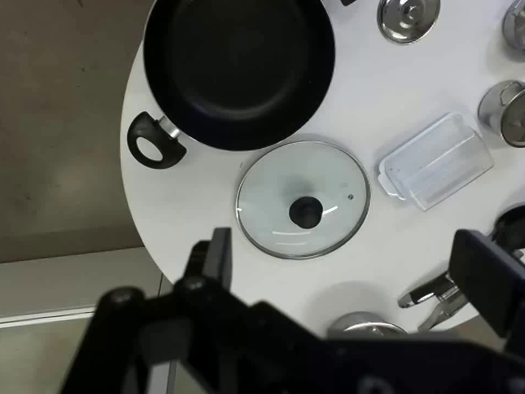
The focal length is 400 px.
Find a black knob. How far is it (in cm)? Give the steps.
Position in the image: (306, 207)
Opposite edges: (295, 223), (318, 200)
Apparent size = √((318 − 295)² + (223 − 200)²) = 33 px
Physical size ≈ 5.6 cm
Depth = focal length × physical size ÷ apparent size = 400 × 5.6 ÷ 33 = 67.9 cm
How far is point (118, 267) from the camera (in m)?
1.503
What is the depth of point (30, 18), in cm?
119.3
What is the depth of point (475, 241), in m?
0.145
